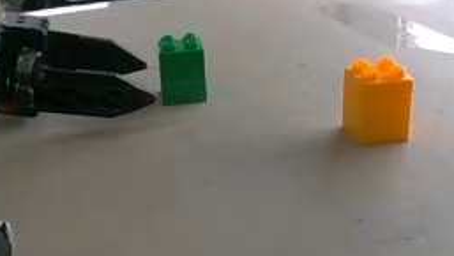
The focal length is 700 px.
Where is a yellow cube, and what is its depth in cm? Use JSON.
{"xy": [377, 90], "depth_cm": 37.7}
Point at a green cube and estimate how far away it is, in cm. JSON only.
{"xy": [181, 55], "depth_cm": 45.4}
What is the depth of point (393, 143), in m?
0.386
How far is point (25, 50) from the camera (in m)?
0.439
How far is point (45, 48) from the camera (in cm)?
44.6
